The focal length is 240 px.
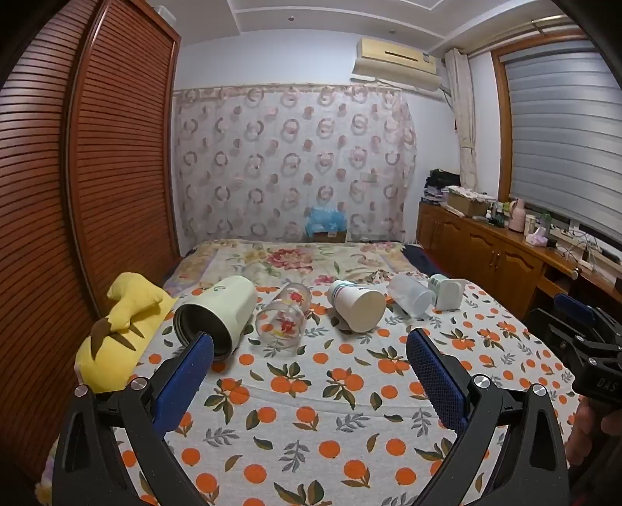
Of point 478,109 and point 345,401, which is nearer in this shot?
point 345,401

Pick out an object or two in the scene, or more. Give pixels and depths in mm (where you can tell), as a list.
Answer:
- white paper cup (357, 305): 340 mm
- cream steel-lined mug (218, 311): 269 mm
- brown louvred wardrobe (77, 195)
- orange-print bedspread (311, 409): 232 mm
- white square-based cup (446, 292): 402 mm
- flowered glass (284, 318)

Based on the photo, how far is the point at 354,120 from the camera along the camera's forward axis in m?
1.920

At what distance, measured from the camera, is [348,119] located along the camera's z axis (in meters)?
1.918

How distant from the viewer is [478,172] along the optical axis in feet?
5.787

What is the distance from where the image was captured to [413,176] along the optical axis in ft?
7.107

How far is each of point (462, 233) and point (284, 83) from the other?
2038 millimetres

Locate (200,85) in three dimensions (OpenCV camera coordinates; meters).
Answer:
(-1.067, -1.741, 1.648)

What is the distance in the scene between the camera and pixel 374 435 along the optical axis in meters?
0.196

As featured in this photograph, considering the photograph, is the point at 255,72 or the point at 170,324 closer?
the point at 170,324

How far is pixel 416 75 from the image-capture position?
159.0 centimetres

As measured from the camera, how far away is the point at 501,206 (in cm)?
148.0

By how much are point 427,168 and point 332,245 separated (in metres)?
1.474

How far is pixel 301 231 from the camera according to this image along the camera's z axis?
230.4 centimetres

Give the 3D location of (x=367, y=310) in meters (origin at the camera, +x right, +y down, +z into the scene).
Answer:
(0.086, 0.069, 0.350)

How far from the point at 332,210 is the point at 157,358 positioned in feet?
6.928

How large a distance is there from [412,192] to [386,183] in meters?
0.329

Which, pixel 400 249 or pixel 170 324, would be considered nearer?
pixel 170 324
